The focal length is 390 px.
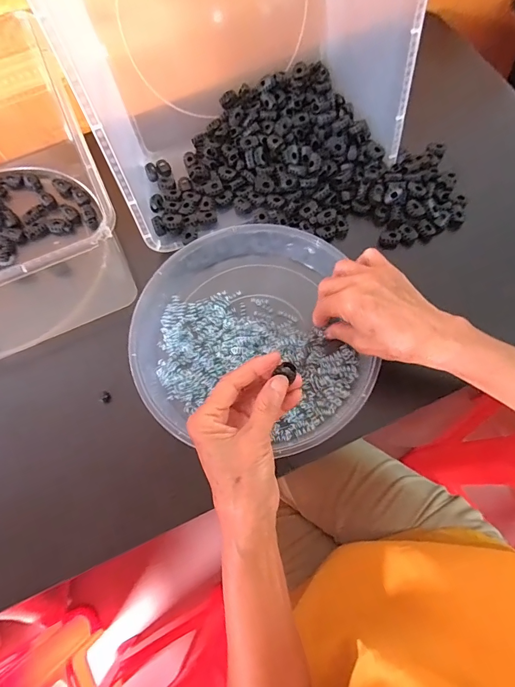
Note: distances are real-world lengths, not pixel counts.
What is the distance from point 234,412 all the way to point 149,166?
338 millimetres

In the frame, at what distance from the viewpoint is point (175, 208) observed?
0.459 metres

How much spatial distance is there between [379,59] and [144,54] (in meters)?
0.243

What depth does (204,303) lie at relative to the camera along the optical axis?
1.389 feet

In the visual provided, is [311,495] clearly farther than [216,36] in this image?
Yes

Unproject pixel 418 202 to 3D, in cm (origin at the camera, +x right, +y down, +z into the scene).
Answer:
(18.0, -15.7, 43.9)

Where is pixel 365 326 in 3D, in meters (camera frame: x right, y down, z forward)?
(0.089, -0.014, 0.325)

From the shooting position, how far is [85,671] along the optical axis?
87.9cm

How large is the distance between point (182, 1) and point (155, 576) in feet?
3.774

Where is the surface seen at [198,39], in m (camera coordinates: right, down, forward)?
(-0.063, -0.325, 0.422)

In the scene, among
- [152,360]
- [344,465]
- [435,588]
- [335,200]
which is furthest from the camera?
[344,465]

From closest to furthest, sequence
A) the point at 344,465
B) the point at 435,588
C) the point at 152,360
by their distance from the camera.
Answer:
the point at 435,588 < the point at 152,360 < the point at 344,465

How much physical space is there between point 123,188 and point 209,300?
0.444 feet

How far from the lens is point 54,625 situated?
93.1 cm

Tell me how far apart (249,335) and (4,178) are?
0.382m

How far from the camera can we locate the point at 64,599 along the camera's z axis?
3.309ft

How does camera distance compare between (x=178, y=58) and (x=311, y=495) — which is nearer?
(x=178, y=58)

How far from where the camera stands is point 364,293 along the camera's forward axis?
322 millimetres

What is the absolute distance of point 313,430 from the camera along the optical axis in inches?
14.36

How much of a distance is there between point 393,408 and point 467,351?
8.92 inches

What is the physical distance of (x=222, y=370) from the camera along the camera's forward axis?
1.279 feet

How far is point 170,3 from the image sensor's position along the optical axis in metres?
0.391

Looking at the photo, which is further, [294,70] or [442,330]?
[294,70]
